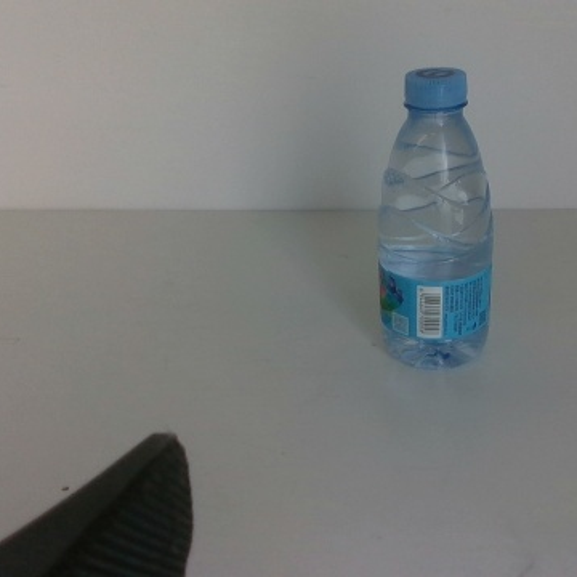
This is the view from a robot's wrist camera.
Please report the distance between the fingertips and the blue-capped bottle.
25.9 cm.

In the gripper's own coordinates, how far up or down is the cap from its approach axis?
Up 4.5 cm.

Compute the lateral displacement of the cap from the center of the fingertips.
Right 2.3 cm.

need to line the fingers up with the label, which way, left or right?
Right.

